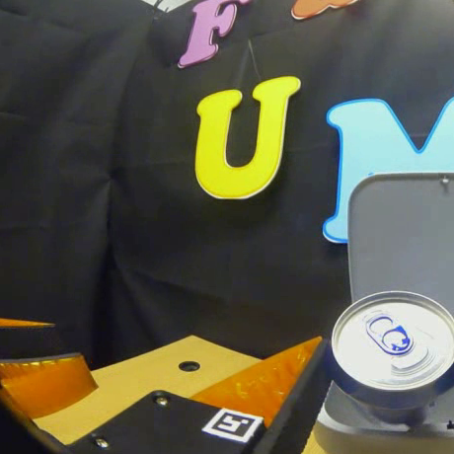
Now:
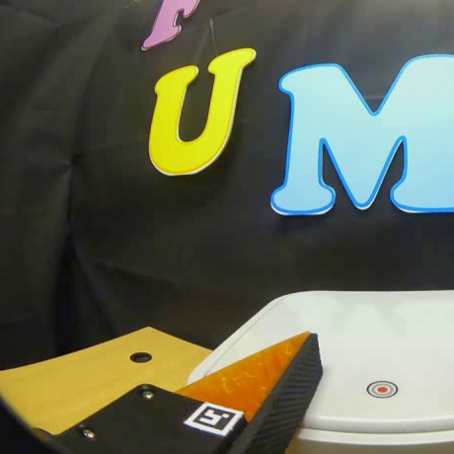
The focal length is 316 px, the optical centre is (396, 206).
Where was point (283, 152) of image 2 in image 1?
[334, 184]
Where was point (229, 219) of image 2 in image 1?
[280, 242]
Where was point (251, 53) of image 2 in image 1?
[295, 83]
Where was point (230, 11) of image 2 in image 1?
[268, 33]
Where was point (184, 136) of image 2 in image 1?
[232, 161]
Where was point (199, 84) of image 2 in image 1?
[244, 110]
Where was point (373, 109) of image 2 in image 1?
[418, 146]
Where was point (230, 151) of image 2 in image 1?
[280, 179]
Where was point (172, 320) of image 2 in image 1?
[219, 331]
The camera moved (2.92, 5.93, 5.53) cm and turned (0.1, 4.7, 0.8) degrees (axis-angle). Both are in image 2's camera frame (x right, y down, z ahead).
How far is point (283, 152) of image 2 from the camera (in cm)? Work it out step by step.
In image 1: (334, 184)
Lens distortion: too large to triangulate
Estimated depth ≈ 51.5 cm
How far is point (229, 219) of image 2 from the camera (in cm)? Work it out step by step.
In image 1: (280, 242)
Lens distortion: too large to triangulate
Estimated depth ≈ 53.2 cm
